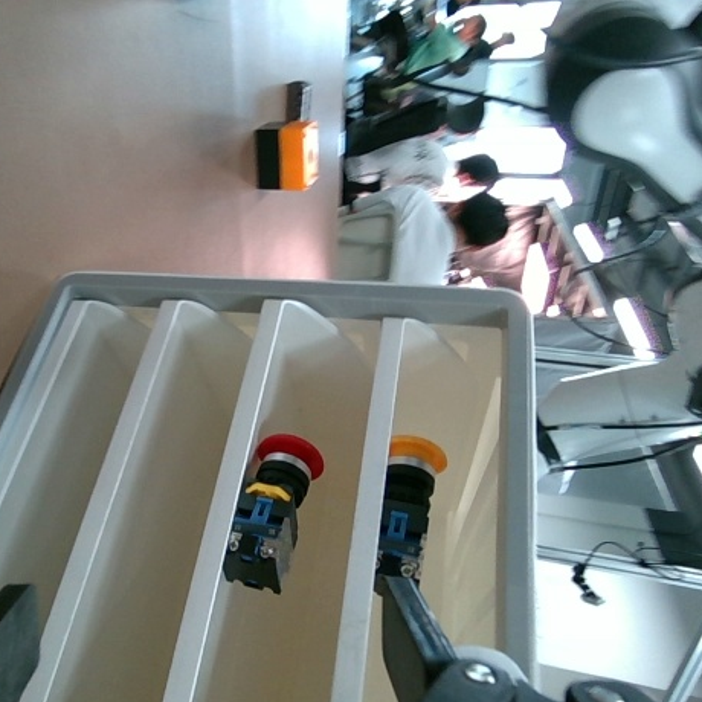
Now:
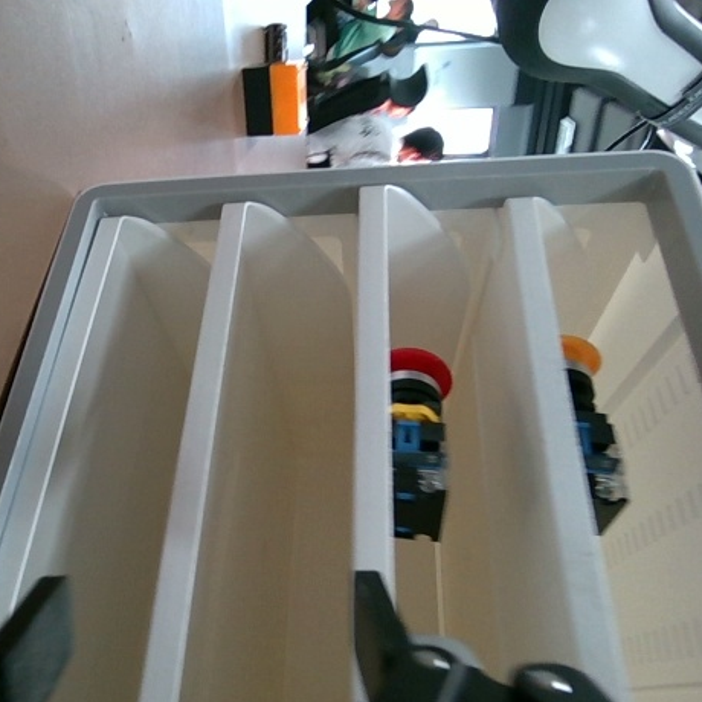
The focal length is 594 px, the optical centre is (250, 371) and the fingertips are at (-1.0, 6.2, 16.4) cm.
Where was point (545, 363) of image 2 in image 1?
[371, 465]
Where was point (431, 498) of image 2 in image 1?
[263, 562]
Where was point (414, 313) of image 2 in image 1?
[320, 397]
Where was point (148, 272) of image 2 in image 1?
[112, 338]
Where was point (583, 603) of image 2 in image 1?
[346, 658]
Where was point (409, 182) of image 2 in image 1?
[309, 297]
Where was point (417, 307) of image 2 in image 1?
[322, 392]
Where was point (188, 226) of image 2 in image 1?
[143, 310]
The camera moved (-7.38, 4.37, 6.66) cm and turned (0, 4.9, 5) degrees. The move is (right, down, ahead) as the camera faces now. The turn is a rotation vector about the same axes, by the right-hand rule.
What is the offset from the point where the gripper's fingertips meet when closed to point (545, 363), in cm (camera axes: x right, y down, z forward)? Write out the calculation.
Same point in image 1: (371, 465)
Lens distortion: small
With the camera's turn undone = (371, 465) rotated by (0, -4.9, -5) degrees = (327, 455)
Shift in x = 327 - 545 = -218 px
Pixels from centre = 327 - 250 = 77 px
Depth = (focal length * move right - pixels from centre * move ahead) / shift = (594 * (-7.38) - 77 * 6.66) / (-218) = (-4383.72 - 512.82) / (-218) = -4896.54 / (-218) = 22.5 cm
Right of the camera = (x - centre x) * depth / focal length = (545 - 250) * 22.5 / 594 = 11.2 cm
Down from the camera = (y - centre y) * depth / focal length = (363 - 371) * 22.5 / 594 = -0.3 cm
From the fingertips = (right, down, depth) - fingertips = (11.2, -0.3, 22.5) - (-1.0, 6.2, 16.4) = (12.2, -6.5, 6.1) cm
Would the fingertips close on that exact spot? no
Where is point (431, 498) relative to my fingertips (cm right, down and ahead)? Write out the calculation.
Same point in image 1: (263, 562)
Lens distortion: small
With the camera's turn undone = (263, 562) rotated by (0, -4.9, -5) degrees = (229, 562)
Shift in x = 229 - 431 = -202 px
Pixels from centre = 229 - 250 = -21 px
Depth = (focal length * move right - pixels from centre * move ahead) / shift = (594 * (-7.38) - (-21) * 6.66) / (-202) = (-4383.72 - (-139.86)) / (-202) = -4243.86 / (-202) = 21.0 cm
Right of the camera = (x - centre x) * depth / focal length = (431 - 250) * 21.0 / 594 = 6.4 cm
Down from the camera = (y - centre y) * depth / focal length = (498 - 371) * 21.0 / 594 = 4.5 cm
From the fingertips = (right, down, depth) - fingertips = (6.4, 4.5, 21.0) - (-1.0, 6.2, 16.4) = (7.4, -1.7, 4.6) cm
Would the fingertips close on that exact spot? no
